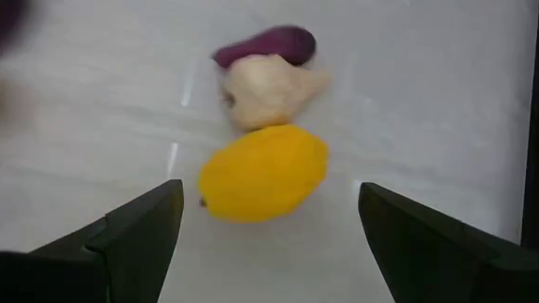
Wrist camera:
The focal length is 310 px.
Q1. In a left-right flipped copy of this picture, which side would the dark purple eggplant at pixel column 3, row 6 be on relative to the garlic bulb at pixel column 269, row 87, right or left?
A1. right

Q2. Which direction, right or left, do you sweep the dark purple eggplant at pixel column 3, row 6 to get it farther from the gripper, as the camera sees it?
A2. left

